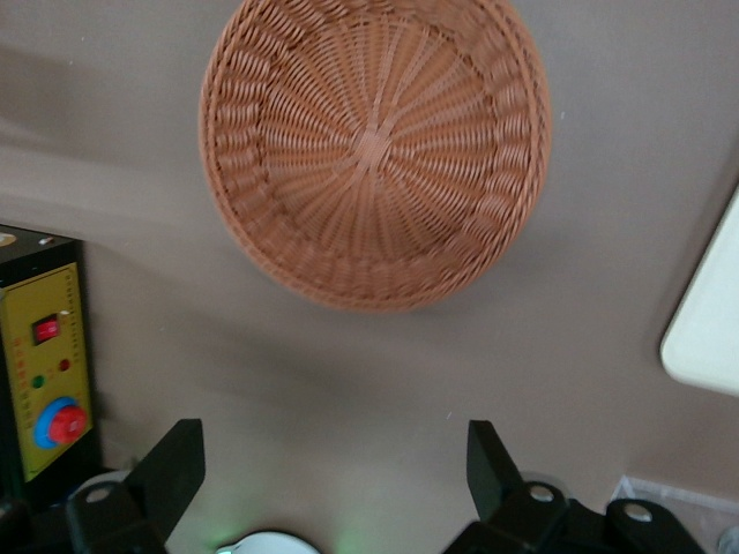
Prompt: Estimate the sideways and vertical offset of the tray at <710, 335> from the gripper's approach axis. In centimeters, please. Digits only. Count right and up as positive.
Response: 33.3, -3.9

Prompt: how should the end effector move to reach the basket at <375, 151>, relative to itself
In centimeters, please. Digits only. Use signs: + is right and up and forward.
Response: 1.7, 13.0, 27.2

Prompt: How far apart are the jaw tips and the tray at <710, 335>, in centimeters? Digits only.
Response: 41.9

